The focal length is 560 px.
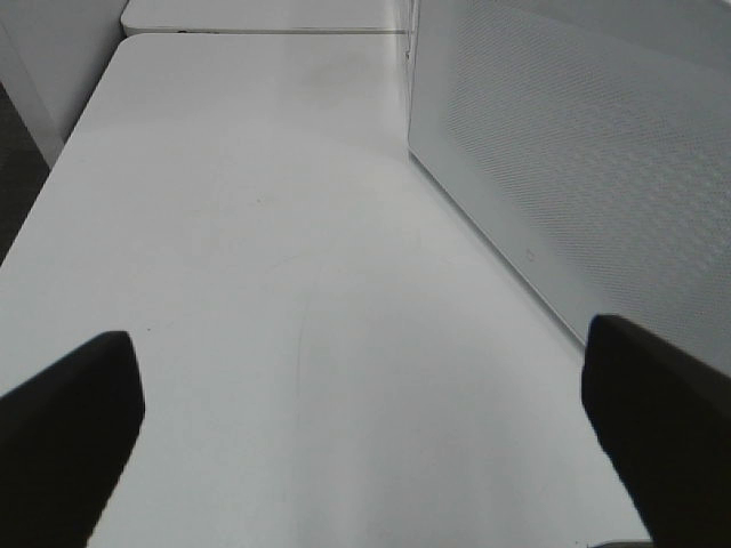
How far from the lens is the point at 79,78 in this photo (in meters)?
0.63

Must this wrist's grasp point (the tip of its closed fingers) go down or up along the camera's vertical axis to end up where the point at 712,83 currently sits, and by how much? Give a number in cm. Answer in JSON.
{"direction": "up", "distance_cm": 10.6}

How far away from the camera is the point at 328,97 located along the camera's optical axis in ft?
2.06

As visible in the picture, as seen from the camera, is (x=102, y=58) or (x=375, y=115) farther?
(x=102, y=58)

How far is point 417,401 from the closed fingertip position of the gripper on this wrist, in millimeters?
276

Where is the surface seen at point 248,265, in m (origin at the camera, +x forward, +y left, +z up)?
(0.466, 0.095, -0.014)

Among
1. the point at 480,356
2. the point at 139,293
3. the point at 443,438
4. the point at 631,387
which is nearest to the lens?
the point at 631,387

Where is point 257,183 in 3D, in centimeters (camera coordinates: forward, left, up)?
(53.4, 10.0, 6.2)

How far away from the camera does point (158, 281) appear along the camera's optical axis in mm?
456

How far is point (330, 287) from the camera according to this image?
0.45 metres

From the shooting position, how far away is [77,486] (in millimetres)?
97

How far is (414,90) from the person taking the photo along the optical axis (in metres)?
0.51

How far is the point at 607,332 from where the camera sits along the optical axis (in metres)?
0.11

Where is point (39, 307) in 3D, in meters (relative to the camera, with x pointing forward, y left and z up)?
(0.439, 0.250, -0.045)

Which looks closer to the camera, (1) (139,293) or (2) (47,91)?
(1) (139,293)

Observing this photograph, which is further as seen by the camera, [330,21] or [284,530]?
[330,21]

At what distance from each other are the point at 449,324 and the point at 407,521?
143 mm

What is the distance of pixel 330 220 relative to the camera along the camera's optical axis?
0.50 m

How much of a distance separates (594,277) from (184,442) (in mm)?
288

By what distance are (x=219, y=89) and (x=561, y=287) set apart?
43.3 centimetres

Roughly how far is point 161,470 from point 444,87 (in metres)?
0.35

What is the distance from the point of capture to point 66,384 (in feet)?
0.31

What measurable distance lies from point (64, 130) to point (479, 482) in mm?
532

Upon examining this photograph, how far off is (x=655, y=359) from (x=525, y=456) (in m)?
0.29

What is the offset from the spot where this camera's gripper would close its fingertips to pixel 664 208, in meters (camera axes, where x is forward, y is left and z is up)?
(0.183, -0.161, 0.053)

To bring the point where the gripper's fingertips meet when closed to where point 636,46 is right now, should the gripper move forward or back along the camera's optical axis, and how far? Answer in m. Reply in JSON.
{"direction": "forward", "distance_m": 0.164}

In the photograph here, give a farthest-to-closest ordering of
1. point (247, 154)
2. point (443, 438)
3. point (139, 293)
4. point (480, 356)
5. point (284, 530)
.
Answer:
point (247, 154) > point (139, 293) > point (480, 356) > point (443, 438) > point (284, 530)
